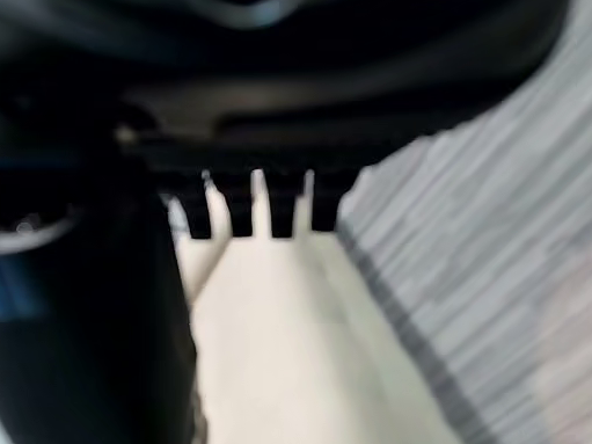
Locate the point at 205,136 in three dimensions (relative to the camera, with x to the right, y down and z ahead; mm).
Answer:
(-16, -15, 61)

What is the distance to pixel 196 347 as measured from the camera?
0.086 metres

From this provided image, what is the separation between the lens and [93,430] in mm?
63

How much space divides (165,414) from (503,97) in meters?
0.092

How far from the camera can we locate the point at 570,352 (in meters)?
0.559

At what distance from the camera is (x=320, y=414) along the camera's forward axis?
1.544 feet

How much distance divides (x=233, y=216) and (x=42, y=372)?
0.090m

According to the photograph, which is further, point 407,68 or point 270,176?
point 270,176

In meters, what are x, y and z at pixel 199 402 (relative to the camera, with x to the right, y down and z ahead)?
(-0.025, 0.048, 0.089)

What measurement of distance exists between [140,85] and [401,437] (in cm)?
51.0

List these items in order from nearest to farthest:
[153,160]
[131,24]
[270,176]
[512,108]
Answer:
[131,24]
[153,160]
[270,176]
[512,108]

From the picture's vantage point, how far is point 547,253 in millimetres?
639

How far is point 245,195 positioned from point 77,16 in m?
0.083

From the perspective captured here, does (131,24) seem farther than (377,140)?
No

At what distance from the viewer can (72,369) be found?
5.9cm

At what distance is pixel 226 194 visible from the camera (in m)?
0.121

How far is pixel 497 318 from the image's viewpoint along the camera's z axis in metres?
0.671

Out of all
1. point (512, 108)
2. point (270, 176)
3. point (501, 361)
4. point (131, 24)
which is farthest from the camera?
point (512, 108)

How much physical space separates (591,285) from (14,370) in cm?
72.3

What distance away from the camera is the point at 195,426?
0.283 feet

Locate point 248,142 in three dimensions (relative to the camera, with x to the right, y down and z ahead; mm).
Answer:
(-9, -15, 65)

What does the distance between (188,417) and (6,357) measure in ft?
0.140

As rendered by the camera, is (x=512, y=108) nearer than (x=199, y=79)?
No
